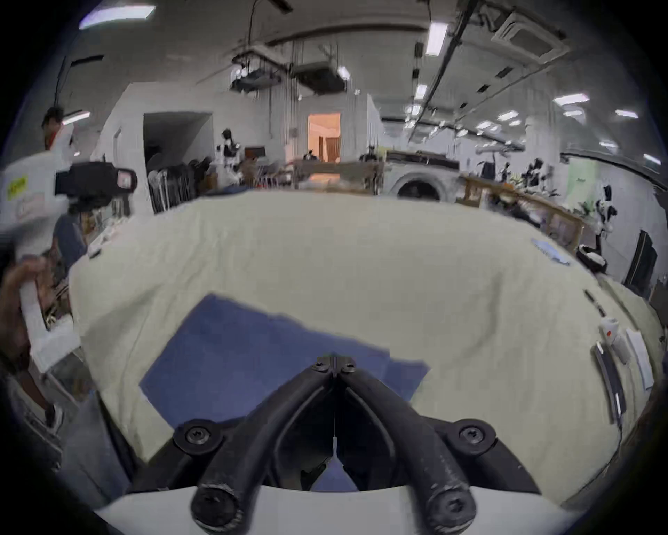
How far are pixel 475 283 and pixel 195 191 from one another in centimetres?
558.6

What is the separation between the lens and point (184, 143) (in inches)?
151.33

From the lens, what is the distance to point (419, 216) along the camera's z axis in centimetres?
64.9

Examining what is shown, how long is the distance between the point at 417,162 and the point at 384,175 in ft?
0.91

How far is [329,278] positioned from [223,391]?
22.9cm

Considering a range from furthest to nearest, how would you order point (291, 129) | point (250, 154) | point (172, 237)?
1. point (291, 129)
2. point (250, 154)
3. point (172, 237)

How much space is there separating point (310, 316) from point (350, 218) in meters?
0.42

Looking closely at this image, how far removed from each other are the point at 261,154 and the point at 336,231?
592.8cm

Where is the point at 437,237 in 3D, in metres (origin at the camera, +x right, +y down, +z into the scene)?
(0.279, -0.081, 0.485)

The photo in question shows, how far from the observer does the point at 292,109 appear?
5.04 metres

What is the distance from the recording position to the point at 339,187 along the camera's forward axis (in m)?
2.09

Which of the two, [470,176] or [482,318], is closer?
[482,318]

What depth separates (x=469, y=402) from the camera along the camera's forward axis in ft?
0.44

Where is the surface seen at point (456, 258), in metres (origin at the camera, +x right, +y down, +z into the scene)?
(0.271, -0.020, 0.385)

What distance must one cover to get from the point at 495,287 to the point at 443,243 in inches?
7.52

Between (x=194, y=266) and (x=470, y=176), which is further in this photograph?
(x=470, y=176)

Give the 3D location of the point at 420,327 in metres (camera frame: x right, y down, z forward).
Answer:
(0.111, 0.077, 0.230)

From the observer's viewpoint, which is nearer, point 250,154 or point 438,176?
point 438,176

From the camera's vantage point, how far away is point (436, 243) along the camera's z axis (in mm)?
451

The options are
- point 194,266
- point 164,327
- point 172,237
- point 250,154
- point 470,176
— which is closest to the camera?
point 164,327

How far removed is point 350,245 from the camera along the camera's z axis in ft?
1.42

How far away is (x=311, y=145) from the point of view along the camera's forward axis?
5.87 metres

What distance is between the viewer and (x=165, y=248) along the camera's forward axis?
413 mm
